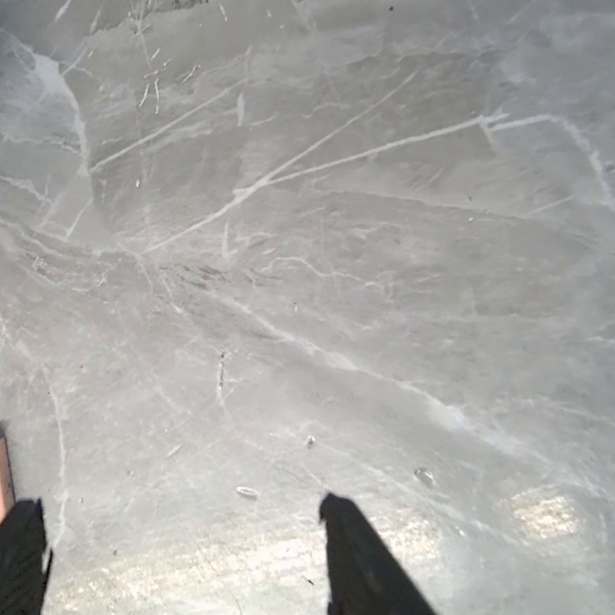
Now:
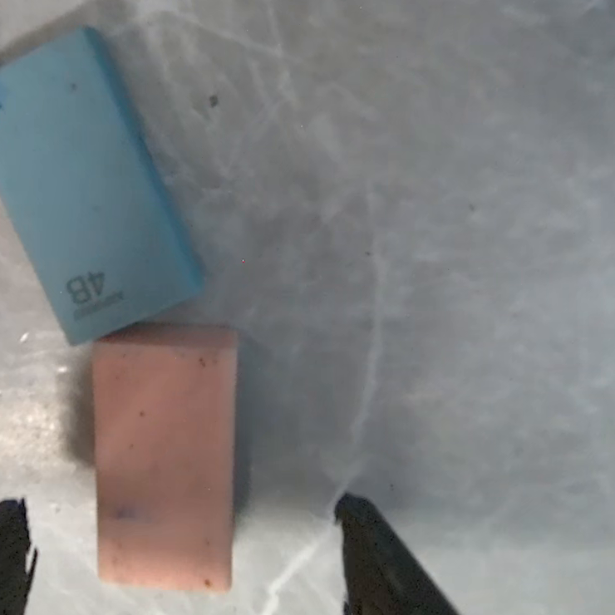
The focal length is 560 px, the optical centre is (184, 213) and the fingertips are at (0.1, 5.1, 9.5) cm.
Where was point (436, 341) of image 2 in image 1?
[83, 427]
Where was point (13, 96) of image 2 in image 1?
out of view
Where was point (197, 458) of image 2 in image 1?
out of view
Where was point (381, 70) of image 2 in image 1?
[37, 319]
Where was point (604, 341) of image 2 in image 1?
[146, 414]
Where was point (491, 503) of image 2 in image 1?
[124, 500]
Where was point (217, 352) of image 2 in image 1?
out of view
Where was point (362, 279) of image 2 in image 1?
[49, 405]
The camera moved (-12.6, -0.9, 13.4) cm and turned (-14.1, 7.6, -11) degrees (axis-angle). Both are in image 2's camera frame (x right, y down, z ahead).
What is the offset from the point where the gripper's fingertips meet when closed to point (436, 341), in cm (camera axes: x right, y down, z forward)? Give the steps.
Match in image 1: (83, 427)
Lens distortion: small
Without the rotation = (83, 427) rotated by (14.1, -7.6, 11) degrees = (-14, 256)
Parallax in x = -14 − 436 = -450 px
Pixels from centre = -14 − 184 = -198 px
Depth = (focal length × move right − pixels from centre × move ahead) / parallax = (560 × (-12.6) − (-198) × 13.4) / (-450) = (-7056 − (-2653.2)) / (-450) = -4402.8 / (-450) = 9.8 cm
Right of the camera = (x − centre x) × depth / focal length = (436 − 184) × 9.8 / 560 = 4.4 cm
Down from the camera = (y − centre y) × depth / focal length = (341 − 213) × 9.8 / 560 = 2.2 cm
From the fingertips = (right, down, depth) − fingertips = (4.4, 2.2, 9.8) − (0.1, 5.1, 9.5) = (4.3, -2.9, 0.3) cm
If I closed now, would that point be between the fingertips? no
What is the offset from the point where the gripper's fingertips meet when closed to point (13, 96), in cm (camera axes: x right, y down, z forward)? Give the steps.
Match in image 1: out of view, so can't triangulate
Depth ≈ 8.9 cm
Right of the camera ≈ -2.7 cm
Down from the camera ≈ -1.7 cm
From the fingertips = (right, down, depth) − fingertips = (-2.7, -1.7, 8.9) − (0.1, 5.1, 9.5) = (-2.8, -6.8, -0.6) cm
If I closed now, would that point be between the fingertips? no
